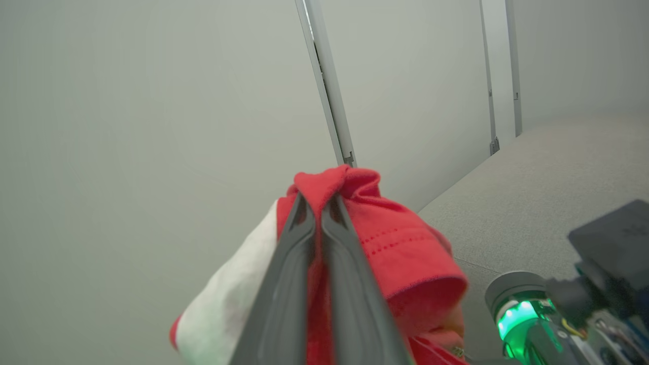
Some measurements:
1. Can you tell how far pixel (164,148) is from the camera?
around 50.3cm
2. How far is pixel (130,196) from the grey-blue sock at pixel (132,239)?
not visible
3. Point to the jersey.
(400,249)
